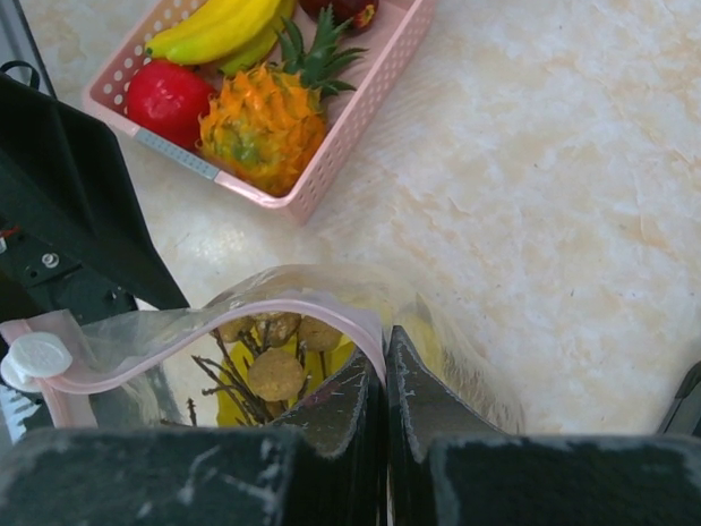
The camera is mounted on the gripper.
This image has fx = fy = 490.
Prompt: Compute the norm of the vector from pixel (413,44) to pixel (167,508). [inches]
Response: 20.5in

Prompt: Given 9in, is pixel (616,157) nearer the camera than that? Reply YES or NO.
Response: NO

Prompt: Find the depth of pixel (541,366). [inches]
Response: 16.4in

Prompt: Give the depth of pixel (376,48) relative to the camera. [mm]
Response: 501mm

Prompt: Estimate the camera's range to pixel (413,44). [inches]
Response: 19.3in

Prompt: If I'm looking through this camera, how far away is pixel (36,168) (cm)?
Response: 16.5cm

